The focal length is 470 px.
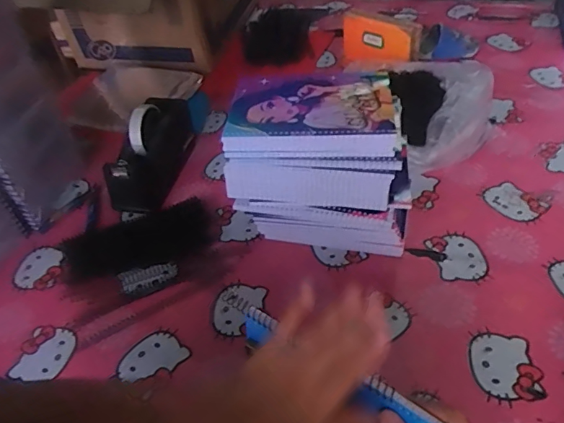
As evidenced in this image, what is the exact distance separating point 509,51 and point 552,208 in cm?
51.5

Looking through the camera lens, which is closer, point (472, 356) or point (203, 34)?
point (472, 356)

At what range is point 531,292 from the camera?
60.3cm

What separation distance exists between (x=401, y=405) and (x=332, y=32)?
1009 millimetres

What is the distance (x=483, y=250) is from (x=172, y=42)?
2.703ft

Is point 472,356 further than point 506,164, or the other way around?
point 506,164

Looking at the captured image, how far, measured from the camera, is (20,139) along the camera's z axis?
70.6 centimetres

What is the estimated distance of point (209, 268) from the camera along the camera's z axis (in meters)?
0.683

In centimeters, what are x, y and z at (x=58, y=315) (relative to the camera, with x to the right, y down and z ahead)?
(-30.7, 14.2, 65.2)

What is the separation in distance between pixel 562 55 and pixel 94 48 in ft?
3.495

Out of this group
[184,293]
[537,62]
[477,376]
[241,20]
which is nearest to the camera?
[477,376]

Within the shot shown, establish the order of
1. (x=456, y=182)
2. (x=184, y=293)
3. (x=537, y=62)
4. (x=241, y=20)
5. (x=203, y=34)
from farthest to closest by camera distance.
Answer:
1. (x=241, y=20)
2. (x=203, y=34)
3. (x=537, y=62)
4. (x=456, y=182)
5. (x=184, y=293)

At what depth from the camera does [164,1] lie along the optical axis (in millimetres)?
993

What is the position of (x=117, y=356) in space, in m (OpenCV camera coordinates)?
(-0.208, 0.184, 0.603)

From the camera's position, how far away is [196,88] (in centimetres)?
104.4

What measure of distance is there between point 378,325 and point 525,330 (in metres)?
0.310

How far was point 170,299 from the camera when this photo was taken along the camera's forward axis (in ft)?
2.145

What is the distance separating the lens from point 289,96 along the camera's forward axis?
603 mm

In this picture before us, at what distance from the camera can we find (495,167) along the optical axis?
77.0cm

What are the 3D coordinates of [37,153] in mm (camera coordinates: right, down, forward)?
(-384, -91, 745)

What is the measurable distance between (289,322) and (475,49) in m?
0.883

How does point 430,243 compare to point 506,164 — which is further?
point 506,164

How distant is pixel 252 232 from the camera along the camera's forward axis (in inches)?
28.54
